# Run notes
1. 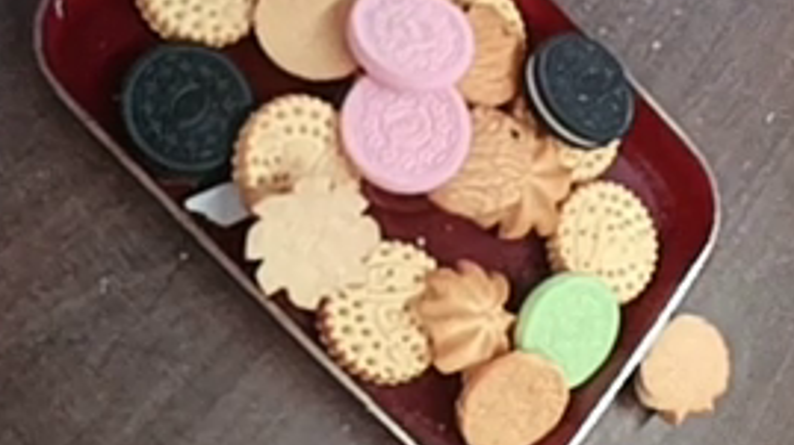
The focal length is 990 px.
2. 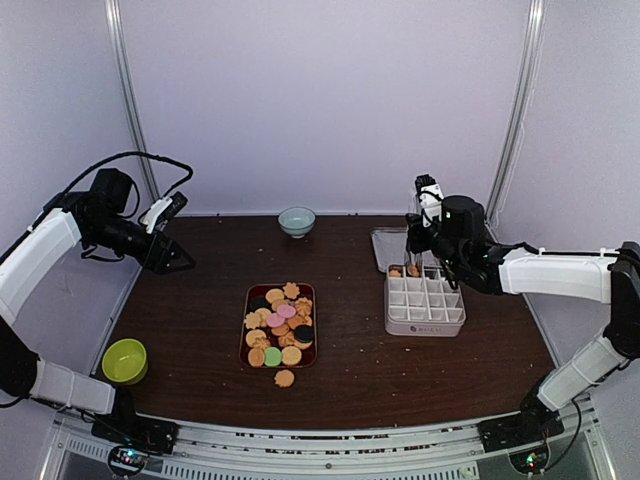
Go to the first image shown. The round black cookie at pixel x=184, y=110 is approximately 4 cm in width.
